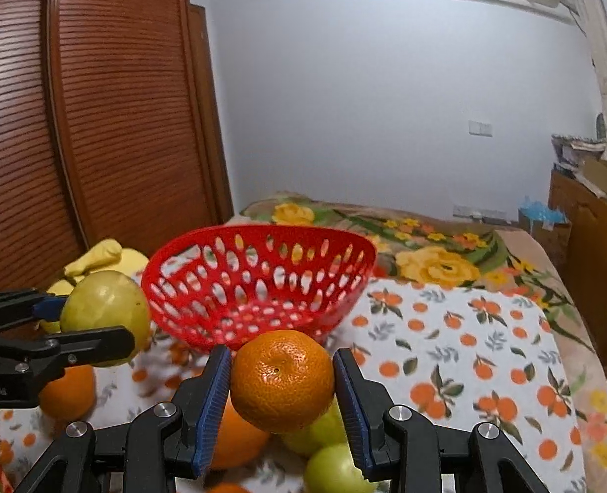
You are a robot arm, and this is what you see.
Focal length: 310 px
In the actual world, the orange-patterned cloth at pixel (462, 367) is how far from pixel (298, 126)? -> about 2152 mm
Let me know the depth of the orange-patterned cloth at pixel (462, 367). -> about 264 mm
How far are the red basket at pixel (259, 272) and the slatted wardrobe at pixel (41, 144) from each other? -> about 840 mm
Quick one: depth of the red basket at pixel (259, 272)? -> about 405 mm
How far away does the tangerine at pixel (284, 382) sit from the point where this was shot? -> about 101 mm
